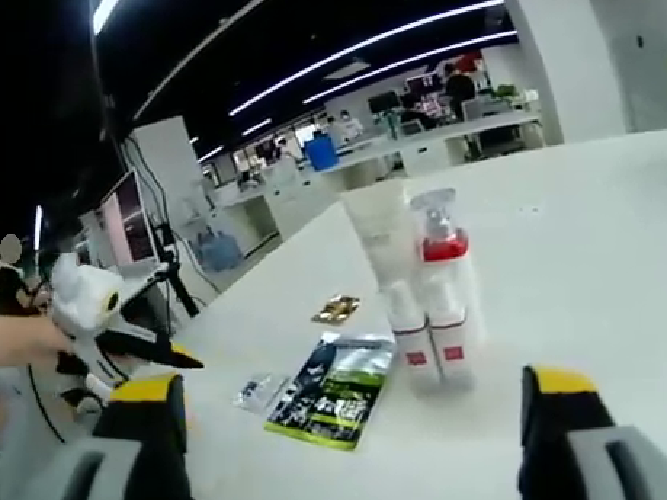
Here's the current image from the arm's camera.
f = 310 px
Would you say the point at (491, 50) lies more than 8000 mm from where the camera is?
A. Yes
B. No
B
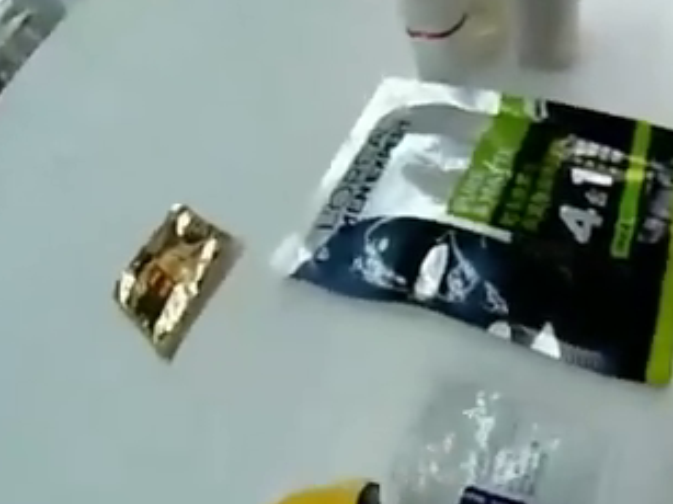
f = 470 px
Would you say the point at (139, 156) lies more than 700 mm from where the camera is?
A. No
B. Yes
A
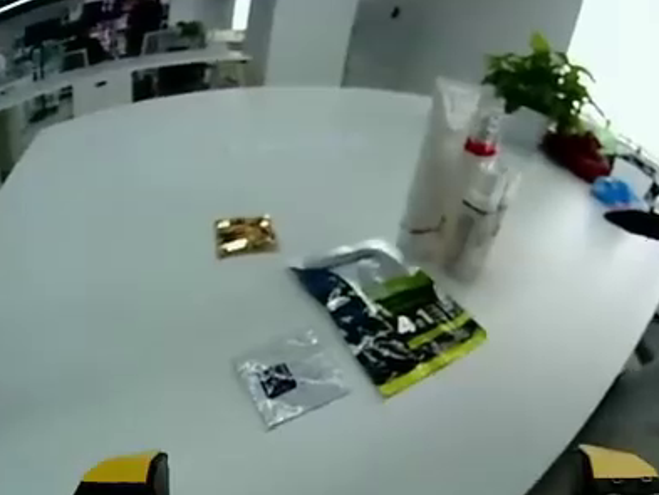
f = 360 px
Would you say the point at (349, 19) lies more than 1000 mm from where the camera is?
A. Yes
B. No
A
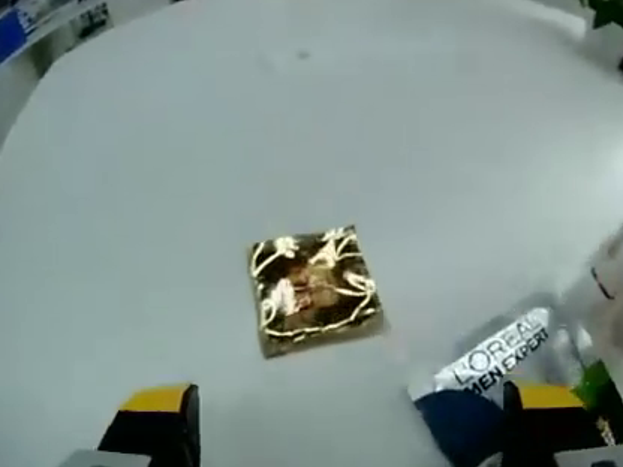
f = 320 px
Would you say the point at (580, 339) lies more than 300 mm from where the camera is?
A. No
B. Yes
A
